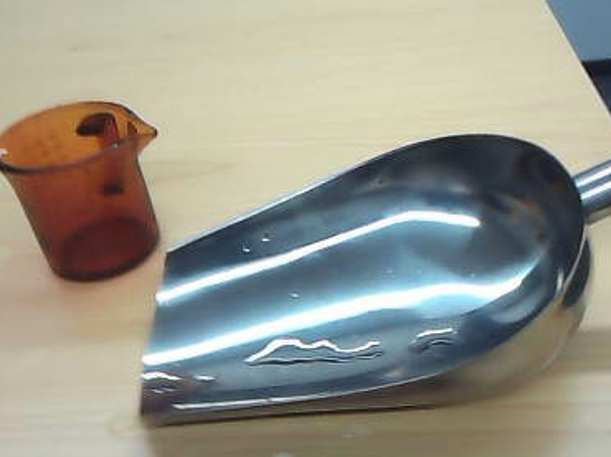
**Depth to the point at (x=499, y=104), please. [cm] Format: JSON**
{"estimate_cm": 41.8}

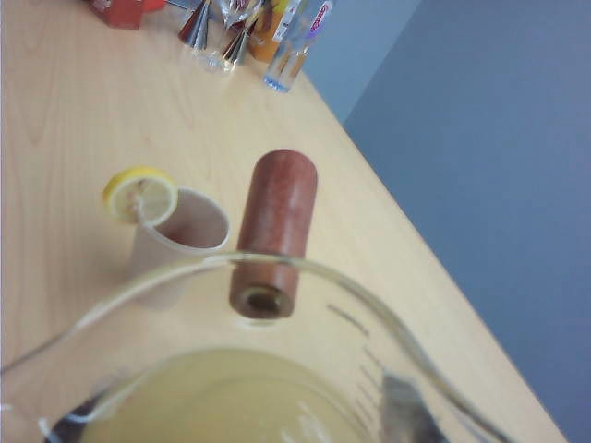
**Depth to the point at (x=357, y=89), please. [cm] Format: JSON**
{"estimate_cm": 256.0}

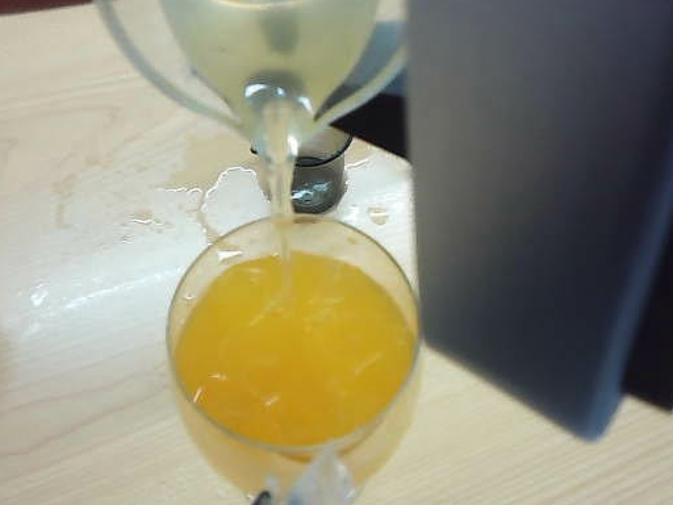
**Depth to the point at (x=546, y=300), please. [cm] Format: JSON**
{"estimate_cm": 6.1}

